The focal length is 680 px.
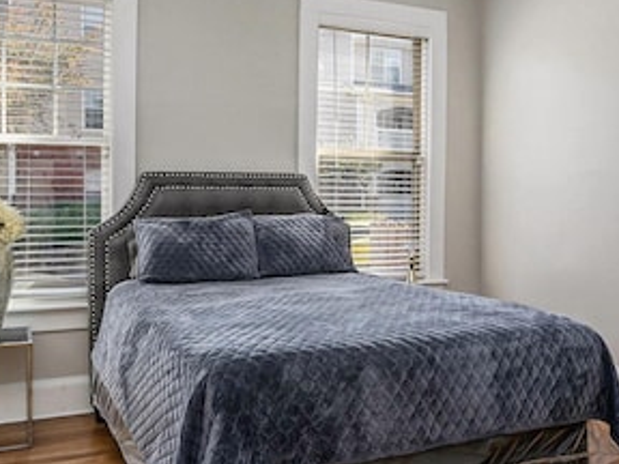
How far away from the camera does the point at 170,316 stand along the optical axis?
2582 mm

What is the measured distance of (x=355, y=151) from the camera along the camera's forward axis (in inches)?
185

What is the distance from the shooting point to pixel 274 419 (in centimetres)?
196

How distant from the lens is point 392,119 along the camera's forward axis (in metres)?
4.83

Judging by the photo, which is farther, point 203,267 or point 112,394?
point 203,267

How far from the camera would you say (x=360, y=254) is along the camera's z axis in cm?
478

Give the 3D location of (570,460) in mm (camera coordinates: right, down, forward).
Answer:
(970, 841, 2511)

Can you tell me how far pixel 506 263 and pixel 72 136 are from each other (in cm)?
302

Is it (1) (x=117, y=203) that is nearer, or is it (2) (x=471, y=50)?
(1) (x=117, y=203)

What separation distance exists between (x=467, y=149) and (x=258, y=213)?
5.89 ft

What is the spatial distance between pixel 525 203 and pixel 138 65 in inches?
106

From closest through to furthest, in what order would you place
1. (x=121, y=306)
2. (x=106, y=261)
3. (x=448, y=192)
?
1. (x=121, y=306)
2. (x=106, y=261)
3. (x=448, y=192)

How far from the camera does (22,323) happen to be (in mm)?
3821

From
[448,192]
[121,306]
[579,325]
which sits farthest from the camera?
[448,192]

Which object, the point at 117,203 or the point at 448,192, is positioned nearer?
the point at 117,203

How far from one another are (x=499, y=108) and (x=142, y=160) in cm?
256

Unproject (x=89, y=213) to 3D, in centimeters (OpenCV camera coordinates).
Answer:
(-127, -12, 400)

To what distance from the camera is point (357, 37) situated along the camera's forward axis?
465 cm

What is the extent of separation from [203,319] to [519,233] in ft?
9.51

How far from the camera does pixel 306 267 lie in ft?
12.3

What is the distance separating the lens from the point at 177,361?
2090 millimetres

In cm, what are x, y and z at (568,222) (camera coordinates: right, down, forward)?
(167, -7, 427)

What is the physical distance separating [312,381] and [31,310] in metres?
2.35
